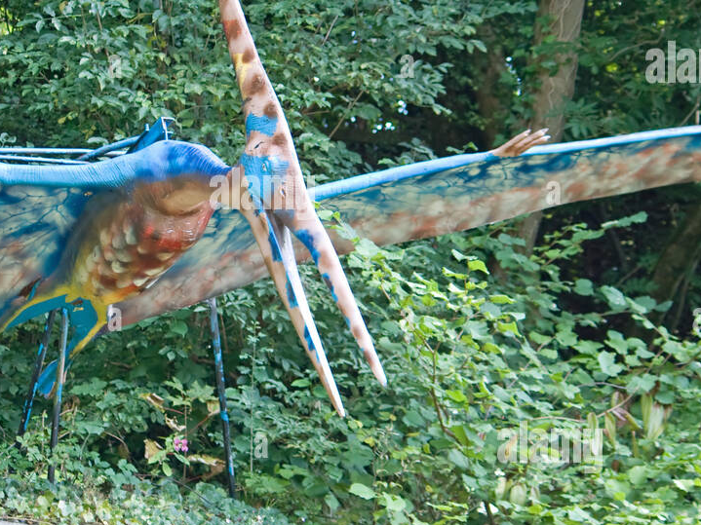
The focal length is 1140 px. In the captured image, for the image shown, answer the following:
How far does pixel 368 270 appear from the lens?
4273 mm

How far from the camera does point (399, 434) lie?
4992 millimetres

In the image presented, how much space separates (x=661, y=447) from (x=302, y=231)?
2.38 meters

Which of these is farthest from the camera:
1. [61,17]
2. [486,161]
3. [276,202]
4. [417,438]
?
[61,17]

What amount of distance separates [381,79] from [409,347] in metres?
2.38

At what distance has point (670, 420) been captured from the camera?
503 cm

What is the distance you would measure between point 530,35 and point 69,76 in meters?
3.26

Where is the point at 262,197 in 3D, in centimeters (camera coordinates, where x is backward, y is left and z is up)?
(-314, 24, 18)

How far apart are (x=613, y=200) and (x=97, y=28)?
4148 millimetres

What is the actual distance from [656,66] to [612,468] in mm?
2905

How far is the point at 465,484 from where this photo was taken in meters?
4.38

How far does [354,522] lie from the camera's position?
4.92 metres

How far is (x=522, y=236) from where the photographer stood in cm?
722

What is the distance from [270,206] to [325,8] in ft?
11.7

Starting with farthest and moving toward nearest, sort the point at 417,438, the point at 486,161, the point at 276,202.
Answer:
1. the point at 417,438
2. the point at 486,161
3. the point at 276,202

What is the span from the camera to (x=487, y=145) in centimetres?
823

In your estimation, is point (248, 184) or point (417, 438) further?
point (417, 438)

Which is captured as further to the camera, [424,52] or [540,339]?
[424,52]

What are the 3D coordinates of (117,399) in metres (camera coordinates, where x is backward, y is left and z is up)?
(-5.20, 1.07, -0.63)

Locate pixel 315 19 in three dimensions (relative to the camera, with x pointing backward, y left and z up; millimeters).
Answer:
(-6186, 191, 1321)

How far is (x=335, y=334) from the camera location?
618 centimetres

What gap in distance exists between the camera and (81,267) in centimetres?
378

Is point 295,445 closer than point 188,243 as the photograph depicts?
No
